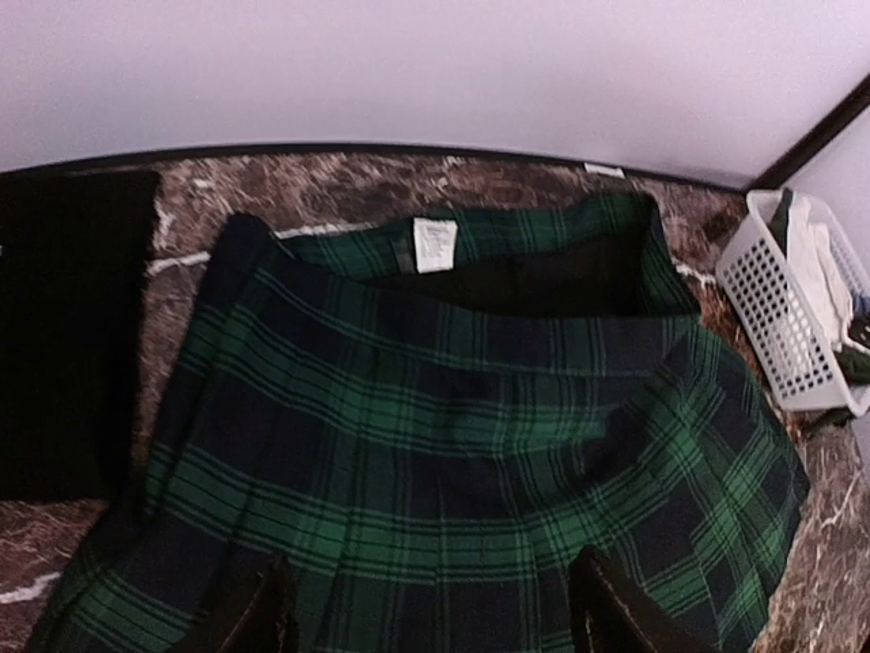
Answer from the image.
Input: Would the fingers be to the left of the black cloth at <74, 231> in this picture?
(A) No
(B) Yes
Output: A
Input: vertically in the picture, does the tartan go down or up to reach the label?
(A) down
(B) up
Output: B
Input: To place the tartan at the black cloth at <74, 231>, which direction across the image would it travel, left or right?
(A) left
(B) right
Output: A
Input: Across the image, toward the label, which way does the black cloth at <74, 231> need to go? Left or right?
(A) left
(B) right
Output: B
